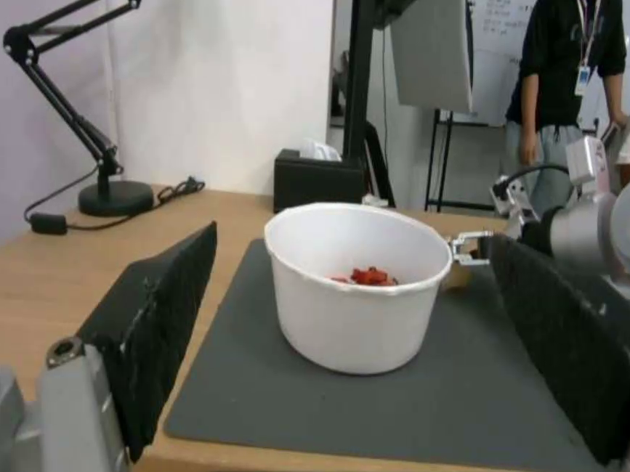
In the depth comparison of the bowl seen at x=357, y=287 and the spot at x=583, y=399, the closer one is the spot at x=583, y=399.
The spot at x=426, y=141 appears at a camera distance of 293.5 cm.
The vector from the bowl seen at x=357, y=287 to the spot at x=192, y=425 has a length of 18.1 cm.
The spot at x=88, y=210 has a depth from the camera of 72.3 cm.
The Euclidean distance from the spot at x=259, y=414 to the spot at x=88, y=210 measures 58.5 cm.
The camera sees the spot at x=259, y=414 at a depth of 33.6 cm.
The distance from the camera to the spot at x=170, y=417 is 32.9 cm.
